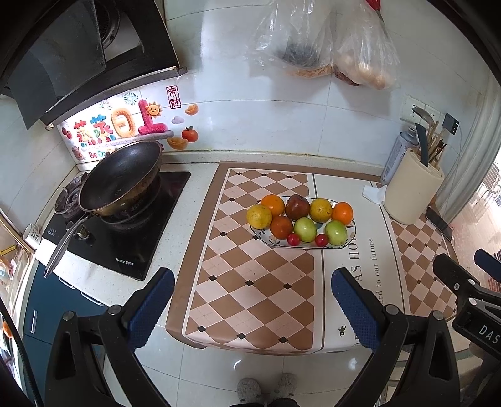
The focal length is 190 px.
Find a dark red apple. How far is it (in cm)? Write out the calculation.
Location: (296, 207)
Edges: (286, 203), (308, 214)
Size in the image = sqrt((308 - 286)^2 + (214 - 203)^2) = 25 px
True size: about 6.0 cm
Depth = focal length * true size / size in the image = 190 * 6.0 / 25 = 45.6 cm
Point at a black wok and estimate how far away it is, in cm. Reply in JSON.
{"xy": [120, 180], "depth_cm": 54.0}
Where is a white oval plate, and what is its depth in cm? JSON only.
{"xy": [350, 240], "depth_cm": 42.9}
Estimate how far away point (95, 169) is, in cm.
49.0
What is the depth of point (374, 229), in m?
0.474
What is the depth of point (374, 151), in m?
0.556
